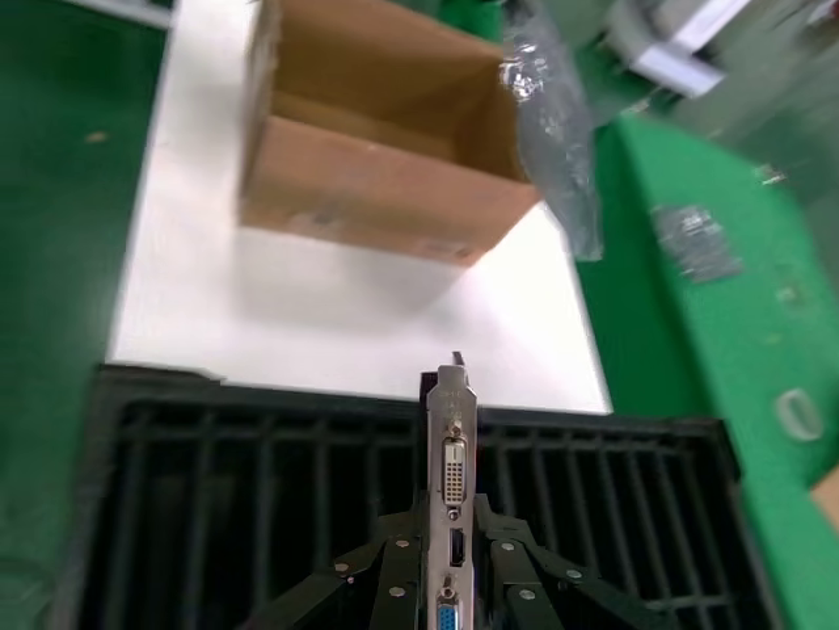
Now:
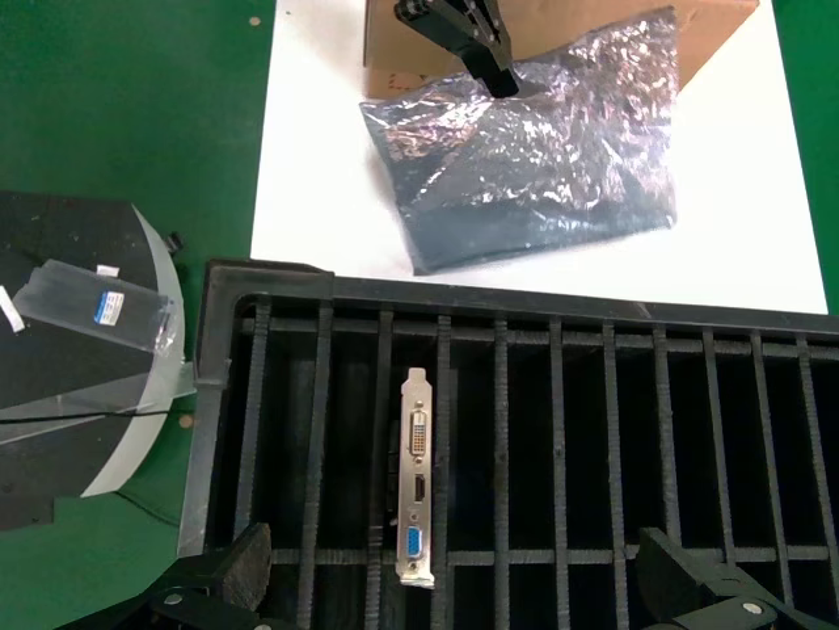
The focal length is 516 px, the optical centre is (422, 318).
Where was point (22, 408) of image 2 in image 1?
out of view
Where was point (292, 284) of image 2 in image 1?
[182, 390]
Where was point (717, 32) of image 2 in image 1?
[521, 207]
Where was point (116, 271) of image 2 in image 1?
out of view
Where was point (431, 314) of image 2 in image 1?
[311, 419]
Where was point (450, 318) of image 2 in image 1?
[329, 423]
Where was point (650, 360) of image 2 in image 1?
[493, 456]
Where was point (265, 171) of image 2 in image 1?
[133, 284]
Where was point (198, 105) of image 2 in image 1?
[21, 210]
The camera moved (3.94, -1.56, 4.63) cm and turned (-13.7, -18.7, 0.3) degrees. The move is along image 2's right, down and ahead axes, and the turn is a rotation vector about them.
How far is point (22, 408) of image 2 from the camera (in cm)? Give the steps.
Match in image 1: out of view, so can't triangulate
Estimated depth ≈ 81.2 cm
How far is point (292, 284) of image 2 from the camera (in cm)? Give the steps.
Match in image 1: (182, 390)
Lens distortion: small
Corrected for the turn = (182, 390) rotated by (13.7, 18.7, -0.3) degrees = (367, 265)
Parallax in x = 367 - 292 = 75 px
Pixels from centre = 367 - 422 = -55 px
Depth = (focal length * move right - pixels from centre * move ahead) / parallax = (516 * 3.94 - (-55) * 4.63) / 75 = (2033.04 - (-254.65)) / 75 = 2287.69 / 75 = 30.5 cm
